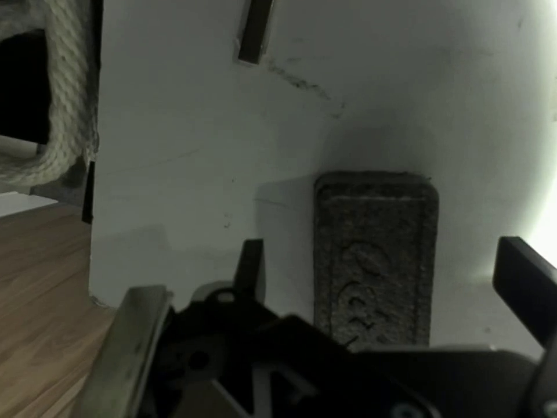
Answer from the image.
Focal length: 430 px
- nearer item, the dark block near <375, 261> vs the white platform near <179, 185>: The dark block
- farthest of the surface at <193, 138> and the surface at <72, 181>: The surface at <72, 181>
- depth offset the surface at <16, 244> relative to the surface at <134, 137>: 0.70m
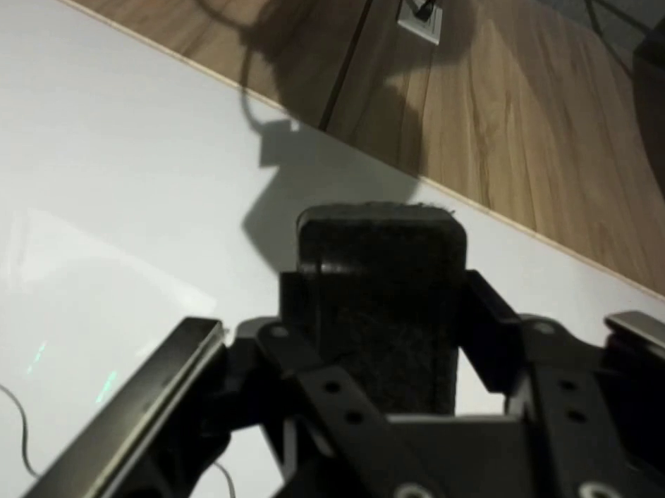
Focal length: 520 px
- nearer item, the wall socket near <427, 33> vs the chunky black block near <387, 306>: The chunky black block
- farthest of the surface at <438, 80> and the surface at <573, 418>: The surface at <438, 80>
- depth offset the surface at <131, 170> relative to the surface at <587, 483>: 0.40m
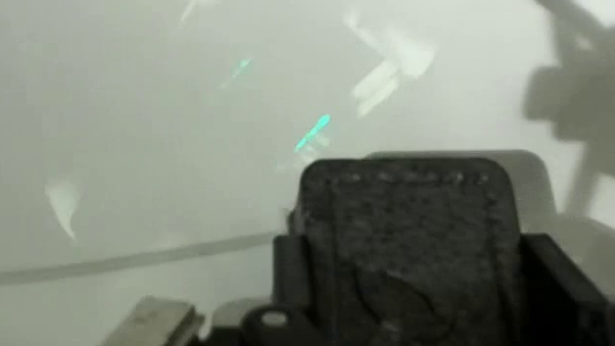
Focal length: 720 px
- nearer item, the surface at <280, 44> vs the dark block near <411, 214>: The dark block near <411, 214>
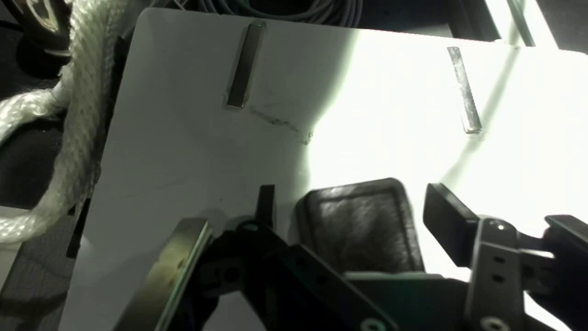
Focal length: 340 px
- nearer item, the desk near <183, 146> vs the surface at <201, 271>: The surface at <201, 271>
